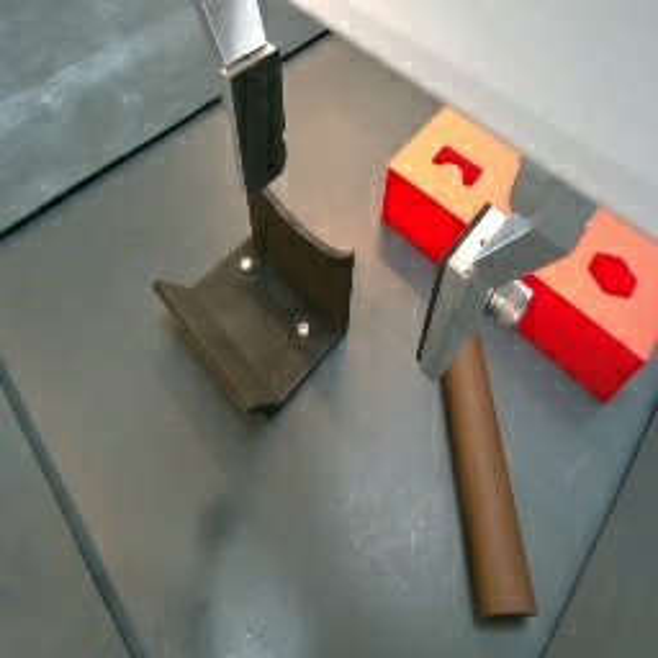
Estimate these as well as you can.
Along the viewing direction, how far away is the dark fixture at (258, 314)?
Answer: 34.3 cm.
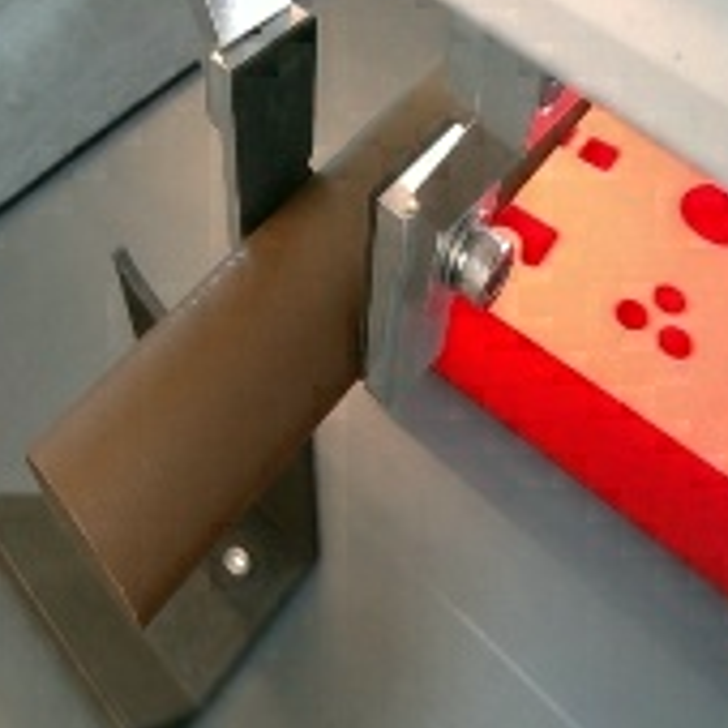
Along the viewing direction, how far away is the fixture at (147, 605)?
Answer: 11.6 cm.
